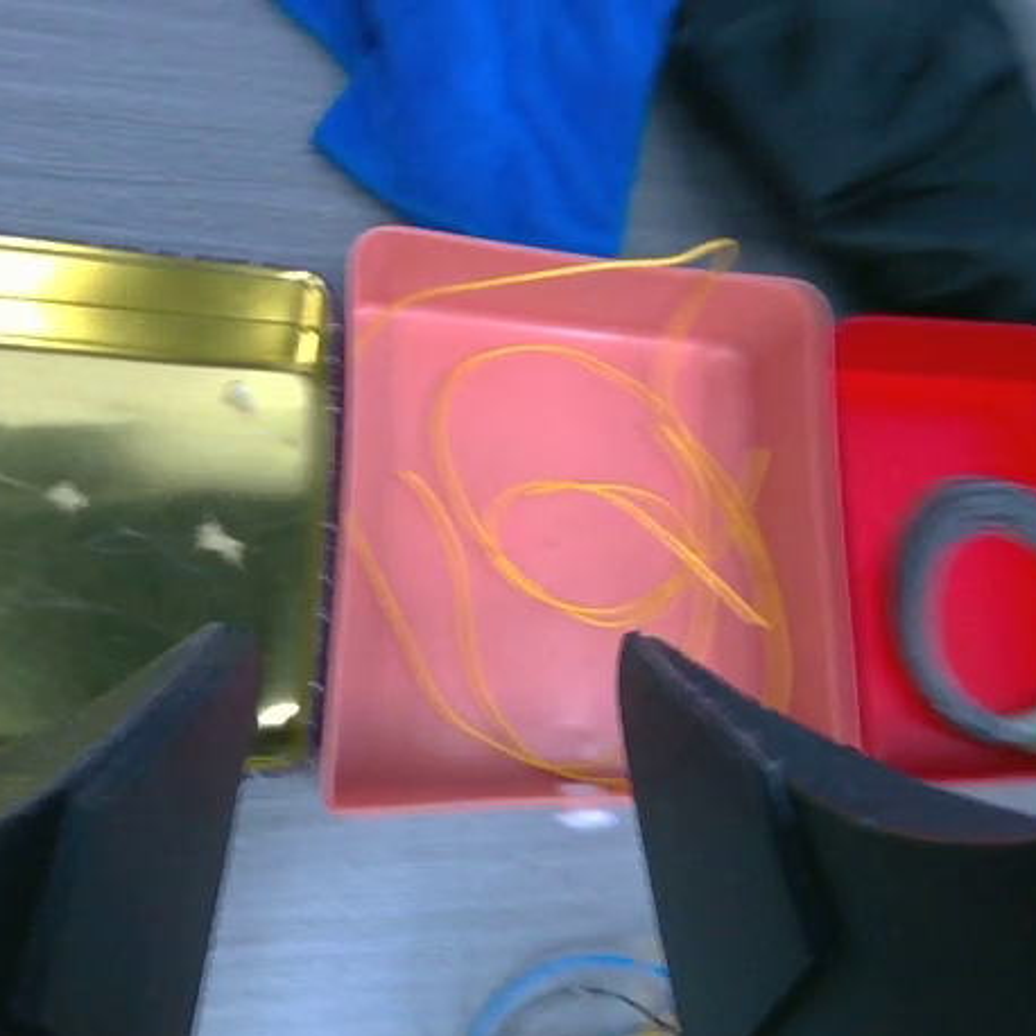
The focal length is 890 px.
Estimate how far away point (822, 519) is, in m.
0.332
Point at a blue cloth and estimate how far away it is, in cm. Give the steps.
Pixel: (489, 118)
Edge pixels: (317, 127), (643, 127)
Span in pixels = 643 - 317 = 326 px
Real span ≈ 13.9 cm
Distance from the camera = focal length · real span / span in pixels = 890 · 13.9 / 326 = 37.9 cm
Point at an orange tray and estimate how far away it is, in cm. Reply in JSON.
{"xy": [747, 383], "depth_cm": 38.9}
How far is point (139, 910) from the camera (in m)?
0.095
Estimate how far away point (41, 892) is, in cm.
7.3
